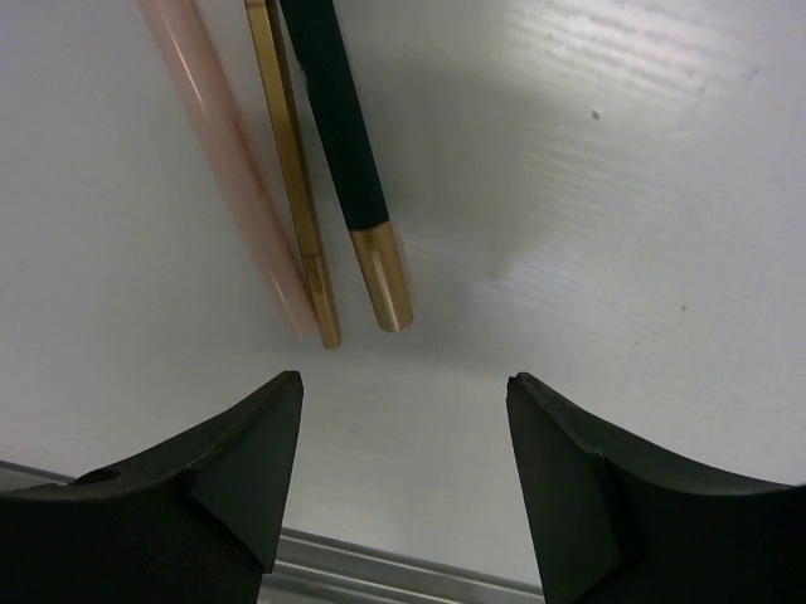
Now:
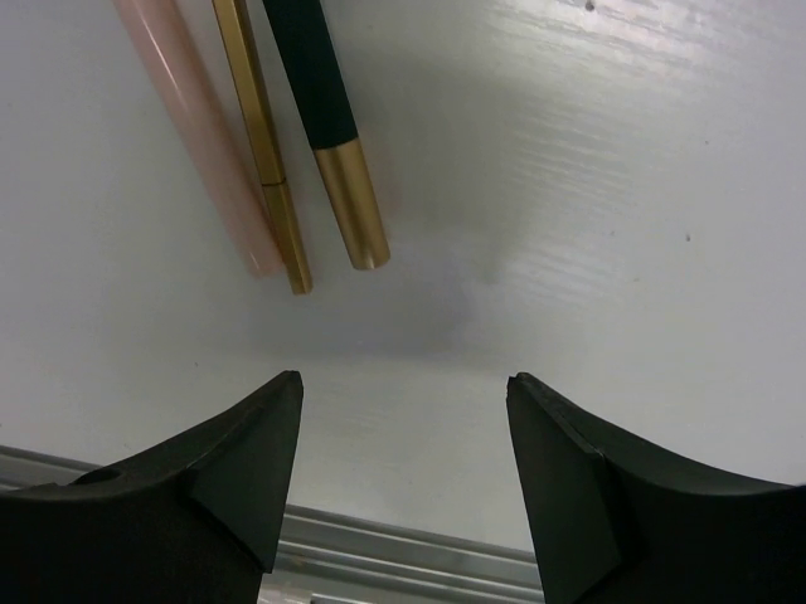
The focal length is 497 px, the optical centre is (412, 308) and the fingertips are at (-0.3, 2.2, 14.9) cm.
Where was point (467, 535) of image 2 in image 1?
[477, 568]
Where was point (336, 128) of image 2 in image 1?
[368, 205]
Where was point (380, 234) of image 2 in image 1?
[406, 302]
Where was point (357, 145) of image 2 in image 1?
[388, 226]
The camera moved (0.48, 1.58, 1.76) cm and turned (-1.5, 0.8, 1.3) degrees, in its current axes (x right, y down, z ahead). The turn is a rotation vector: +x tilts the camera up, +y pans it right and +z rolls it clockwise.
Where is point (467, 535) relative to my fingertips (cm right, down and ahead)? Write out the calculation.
Match in image 1: (477, 568)
Lens distortion: small, but there's too little parallax to triangulate reliably
Depth by eye ~ 25.5 cm
Right of the camera ~ 2.9 cm
Down from the camera ~ 11.8 cm
From the fingertips = (right, down, depth) - fingertips = (2.9, 11.8, 25.5) - (-0.3, 2.2, 14.9) = (3.2, 9.6, 10.6) cm
Between the fingers? no
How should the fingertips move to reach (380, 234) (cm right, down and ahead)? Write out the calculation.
Match in image 1: (406, 302)
Lens distortion: small
Without the rotation = (406, 302) rotated by (1.5, -0.8, -1.3) degrees = (399, 289)
Disparity in y = 289 - 234 = 55 px
Pixels from centre = 289 - 308 = -19 px
Depth = (focal length * move down - pixels from centre * move ahead) / disparity = (497 * 1.58 - (-19) * 1.76) / 55 = (785.26 - (-33.44)) / 55 = 818.7 / 55 = 14.9 cm
Right of the camera = (x - centre x) * depth / focal length = (380 - 412) * 14.9 / 497 = -1.0 cm
Down from the camera = (y - centre y) * depth / focal length = (234 - 308) * 14.9 / 497 = -2.2 cm
From the fingertips = (right, down, depth) - fingertips = (-1.0, -2.2, 14.9) - (-0.3, 2.2, 14.9) = (-0.7, -4.4, 0.0) cm
Between the fingers? no
